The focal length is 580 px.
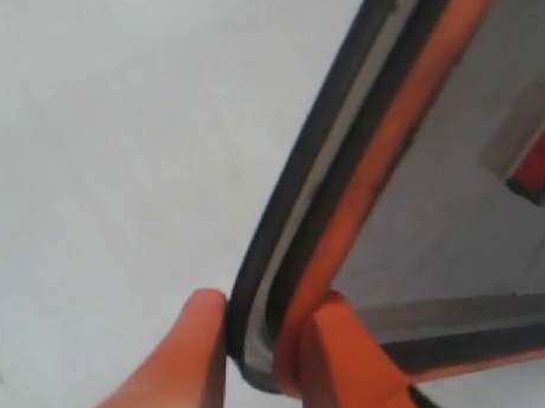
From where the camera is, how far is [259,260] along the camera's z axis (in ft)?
0.322

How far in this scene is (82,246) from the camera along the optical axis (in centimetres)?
21.8

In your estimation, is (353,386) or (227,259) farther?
(227,259)

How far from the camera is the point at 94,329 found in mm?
223

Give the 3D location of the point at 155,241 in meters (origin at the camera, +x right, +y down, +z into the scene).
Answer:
(-0.044, 0.014, 0.221)

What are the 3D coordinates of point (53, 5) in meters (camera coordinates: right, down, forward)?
(-0.078, -0.071, 0.205)

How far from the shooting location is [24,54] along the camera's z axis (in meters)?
0.206

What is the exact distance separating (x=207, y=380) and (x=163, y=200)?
0.463 feet

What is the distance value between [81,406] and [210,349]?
6.27 inches

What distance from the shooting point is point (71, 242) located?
218mm

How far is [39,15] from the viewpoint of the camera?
0.672 feet

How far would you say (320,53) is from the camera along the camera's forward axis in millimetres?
220

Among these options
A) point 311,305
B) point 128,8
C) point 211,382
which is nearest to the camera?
point 211,382

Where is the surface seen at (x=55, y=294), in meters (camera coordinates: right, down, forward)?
(-0.081, 0.034, 0.220)

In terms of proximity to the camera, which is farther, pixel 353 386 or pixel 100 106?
pixel 100 106

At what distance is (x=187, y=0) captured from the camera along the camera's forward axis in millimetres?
211

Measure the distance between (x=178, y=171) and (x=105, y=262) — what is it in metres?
0.044

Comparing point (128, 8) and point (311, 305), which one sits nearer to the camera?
point (311, 305)

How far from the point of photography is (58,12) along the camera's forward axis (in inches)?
8.09

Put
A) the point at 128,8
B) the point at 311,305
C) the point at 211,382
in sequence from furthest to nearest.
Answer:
the point at 128,8
the point at 311,305
the point at 211,382

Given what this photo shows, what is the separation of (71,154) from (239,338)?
5.31 inches

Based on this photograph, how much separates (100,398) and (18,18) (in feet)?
0.472
